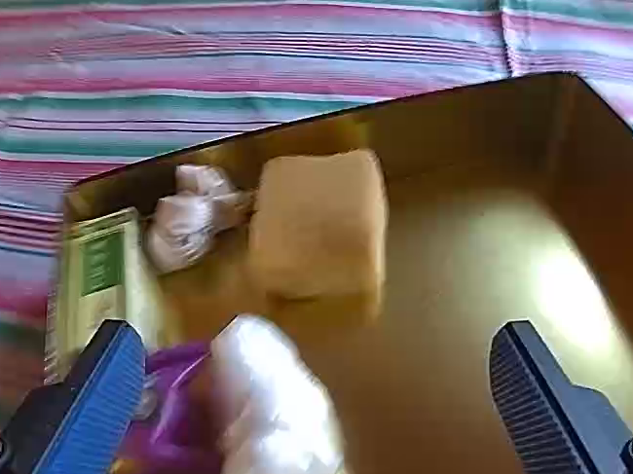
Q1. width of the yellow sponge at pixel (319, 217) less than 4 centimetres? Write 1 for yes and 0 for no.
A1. 0

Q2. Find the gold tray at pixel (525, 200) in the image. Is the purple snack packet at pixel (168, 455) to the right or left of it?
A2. Left

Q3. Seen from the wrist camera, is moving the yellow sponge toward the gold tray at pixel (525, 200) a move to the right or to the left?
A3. Right

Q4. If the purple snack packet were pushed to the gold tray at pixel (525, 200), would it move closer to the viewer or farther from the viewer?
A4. Farther

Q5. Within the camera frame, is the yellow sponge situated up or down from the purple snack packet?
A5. Up

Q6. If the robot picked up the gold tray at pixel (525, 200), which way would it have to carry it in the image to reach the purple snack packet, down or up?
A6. Down

